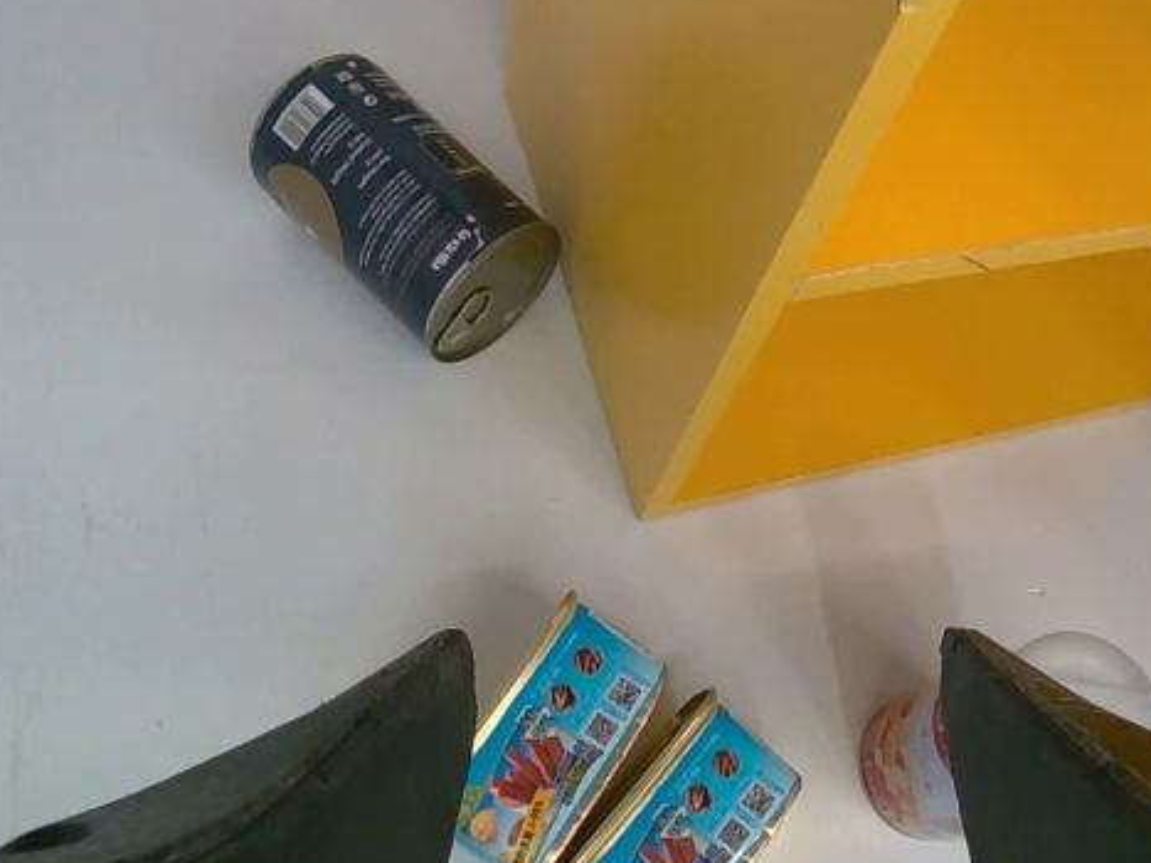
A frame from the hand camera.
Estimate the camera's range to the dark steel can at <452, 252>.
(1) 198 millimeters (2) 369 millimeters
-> 2
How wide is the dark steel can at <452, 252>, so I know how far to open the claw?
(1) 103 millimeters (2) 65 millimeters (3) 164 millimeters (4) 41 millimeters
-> 2
